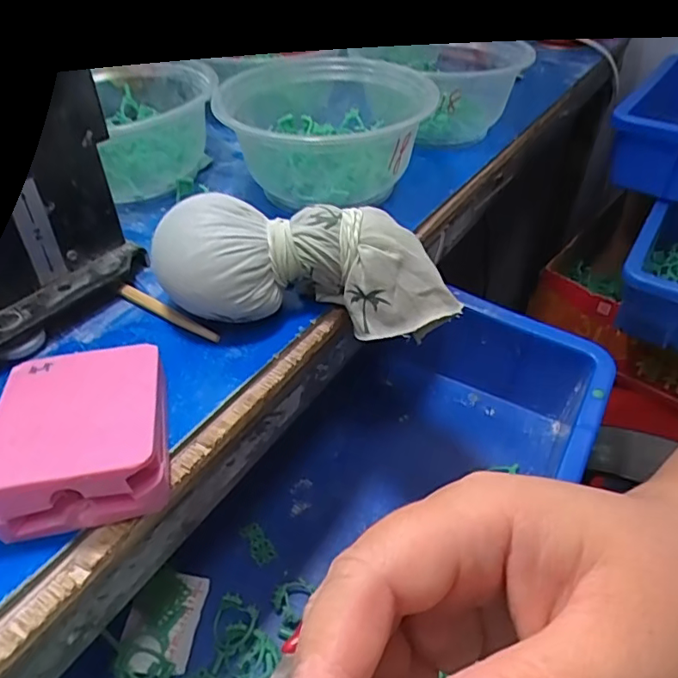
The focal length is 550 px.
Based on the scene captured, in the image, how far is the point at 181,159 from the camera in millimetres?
362

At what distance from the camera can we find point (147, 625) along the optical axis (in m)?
0.295

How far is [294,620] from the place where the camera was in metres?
0.305

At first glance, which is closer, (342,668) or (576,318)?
(342,668)

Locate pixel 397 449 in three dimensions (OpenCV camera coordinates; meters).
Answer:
(0.040, 0.077, 0.383)

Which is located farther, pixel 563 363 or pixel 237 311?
pixel 563 363

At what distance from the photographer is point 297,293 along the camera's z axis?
29.2 cm

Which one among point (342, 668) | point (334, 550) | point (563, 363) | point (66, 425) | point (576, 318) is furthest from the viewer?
point (576, 318)

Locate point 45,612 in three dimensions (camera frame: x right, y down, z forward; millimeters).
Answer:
(-94, 88, 178)

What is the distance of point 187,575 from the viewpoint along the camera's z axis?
31.5 cm

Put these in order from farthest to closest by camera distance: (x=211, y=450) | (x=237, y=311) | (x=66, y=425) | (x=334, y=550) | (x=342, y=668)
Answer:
(x=334, y=550) → (x=237, y=311) → (x=211, y=450) → (x=66, y=425) → (x=342, y=668)

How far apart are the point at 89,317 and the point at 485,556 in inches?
8.98

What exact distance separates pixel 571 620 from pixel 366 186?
275 mm

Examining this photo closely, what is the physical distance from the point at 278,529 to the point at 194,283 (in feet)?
0.577

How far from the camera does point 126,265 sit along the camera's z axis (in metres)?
0.286

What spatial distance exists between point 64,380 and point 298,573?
0.182 m

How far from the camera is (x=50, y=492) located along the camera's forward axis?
0.179 metres

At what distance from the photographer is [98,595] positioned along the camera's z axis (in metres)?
0.205

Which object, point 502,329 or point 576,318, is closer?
point 502,329

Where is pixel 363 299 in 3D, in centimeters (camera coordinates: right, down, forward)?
(1.2, -1.9, 26.6)

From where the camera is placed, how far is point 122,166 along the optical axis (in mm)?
353

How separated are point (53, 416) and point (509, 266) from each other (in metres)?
0.776

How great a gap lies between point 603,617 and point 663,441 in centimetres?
33.3
